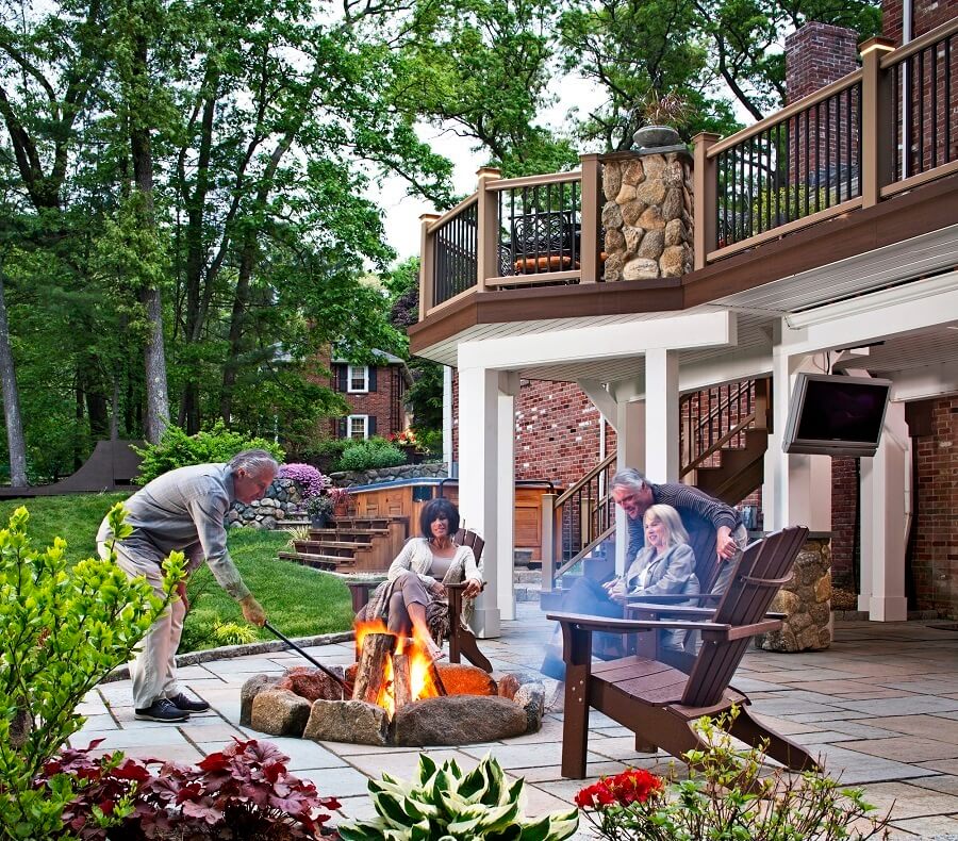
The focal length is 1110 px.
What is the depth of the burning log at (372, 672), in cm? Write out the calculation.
Edges: (382, 633), (369, 703)
Actual size: about 36.5 cm
Apparent size = sqrt((382 - 369)^2 + (703 - 633)^2) = 71 px
Depth = focal length * actual size / apparent size = 1110 * 36.5 / 71 = 570.6 cm
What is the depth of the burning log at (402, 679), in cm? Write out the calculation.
Edges: (401, 653), (403, 707)
Actual size: about 27.1 cm
Apparent size = sqrt((403 - 401)^2 + (707 - 653)^2) = 54 px
Depth = focal length * actual size / apparent size = 1110 * 27.1 / 54 = 557.1 cm
